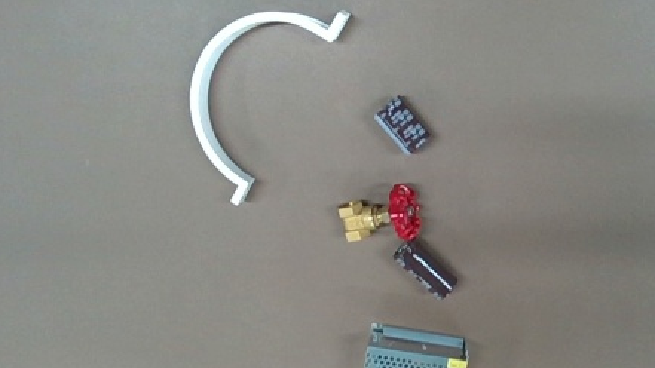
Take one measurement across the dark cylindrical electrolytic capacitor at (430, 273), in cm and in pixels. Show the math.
Physical span ~ 6.6 cm
Opposite edges: (401, 244), (449, 293)
Span in pixels = sqrt((449 - 401)**2 + (293 - 244)**2) = 69 px
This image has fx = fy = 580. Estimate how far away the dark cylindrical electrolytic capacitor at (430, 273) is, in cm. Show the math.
Depth = focal length * physical span / span in pixels = 580 * 6.6 / 69 = 55.5 cm
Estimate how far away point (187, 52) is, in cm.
52.2
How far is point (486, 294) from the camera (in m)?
0.578
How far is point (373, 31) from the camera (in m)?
0.510
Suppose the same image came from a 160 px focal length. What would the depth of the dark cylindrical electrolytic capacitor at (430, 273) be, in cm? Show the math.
Depth = focal length * physical span / span in pixels = 160 * 6.6 / 69 = 15.3 cm
